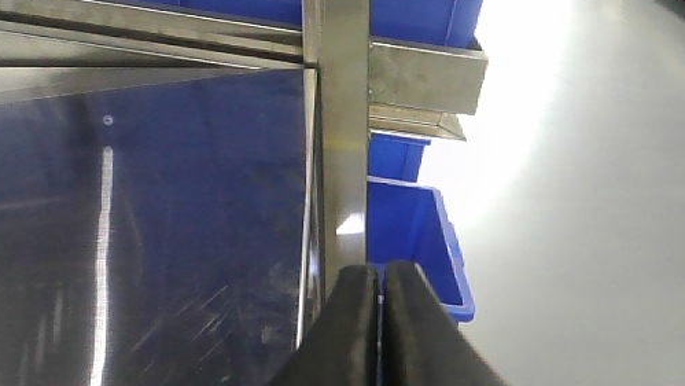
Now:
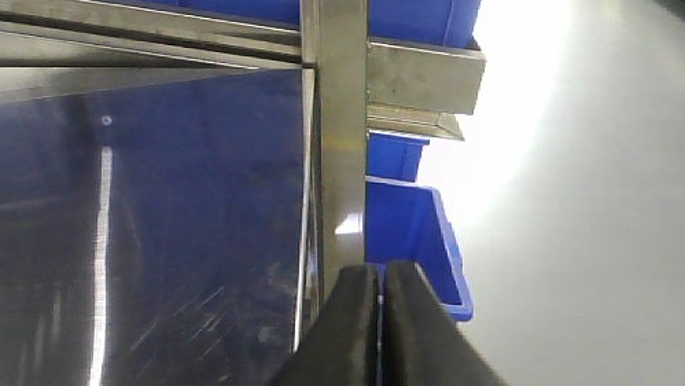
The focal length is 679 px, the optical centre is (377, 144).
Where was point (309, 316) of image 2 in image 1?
[311, 316]
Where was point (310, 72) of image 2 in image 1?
[312, 72]
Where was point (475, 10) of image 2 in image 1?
[477, 10]
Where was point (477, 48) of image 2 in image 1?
[478, 48]
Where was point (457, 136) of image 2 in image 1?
[459, 136]
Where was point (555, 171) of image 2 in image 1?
[556, 171]
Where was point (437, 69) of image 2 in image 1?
[438, 69]
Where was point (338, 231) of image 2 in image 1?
[339, 231]
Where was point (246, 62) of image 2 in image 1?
[248, 62]
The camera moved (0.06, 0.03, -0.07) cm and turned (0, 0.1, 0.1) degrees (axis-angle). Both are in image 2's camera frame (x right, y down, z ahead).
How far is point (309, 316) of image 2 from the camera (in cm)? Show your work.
In image 1: (311, 316)
Lens distortion: small
Without the rotation = (311, 316) rotated by (0, -0.1, -0.1) degrees = (310, 316)
Shift in x = 310 - 309 = 1 px, too small to triangulate
Depth ≈ 36.8 cm
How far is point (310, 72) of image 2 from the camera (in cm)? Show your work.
In image 1: (312, 72)
Lens distortion: small
Without the rotation = (312, 72) rotated by (0, -0.1, -0.1) degrees = (311, 72)
Shift in x = 311 - 310 = 1 px, too small to triangulate
Depth ≈ 66.0 cm
